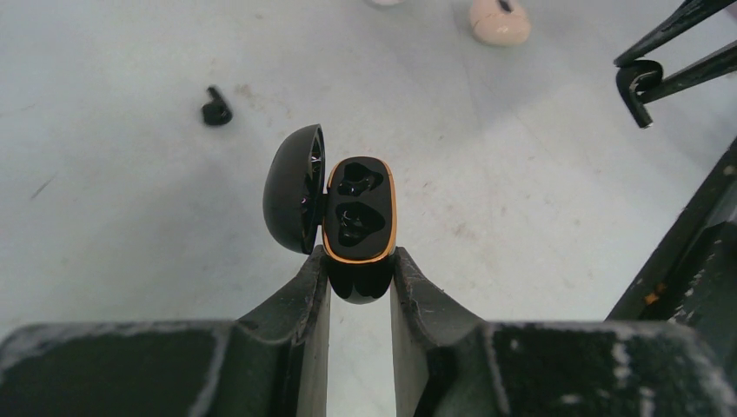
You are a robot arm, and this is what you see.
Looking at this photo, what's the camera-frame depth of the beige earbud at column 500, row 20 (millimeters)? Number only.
313

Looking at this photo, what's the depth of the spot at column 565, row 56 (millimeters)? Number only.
355

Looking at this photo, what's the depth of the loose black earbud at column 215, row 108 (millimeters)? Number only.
226

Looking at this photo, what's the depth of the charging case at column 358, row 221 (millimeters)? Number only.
115

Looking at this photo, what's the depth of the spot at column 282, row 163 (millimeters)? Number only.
110

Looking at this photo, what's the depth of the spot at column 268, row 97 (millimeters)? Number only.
248

